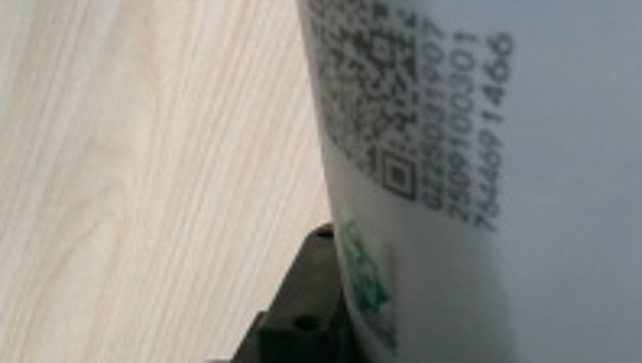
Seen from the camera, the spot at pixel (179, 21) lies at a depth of 242 millimeters.
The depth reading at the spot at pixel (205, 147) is 286 millimeters.
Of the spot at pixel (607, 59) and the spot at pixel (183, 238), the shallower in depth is the spot at pixel (607, 59).
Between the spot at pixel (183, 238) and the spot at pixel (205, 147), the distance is 42 millimeters.
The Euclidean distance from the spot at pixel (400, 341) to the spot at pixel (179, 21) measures 189 millimeters.
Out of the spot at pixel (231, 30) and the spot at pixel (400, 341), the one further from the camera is the spot at pixel (231, 30).
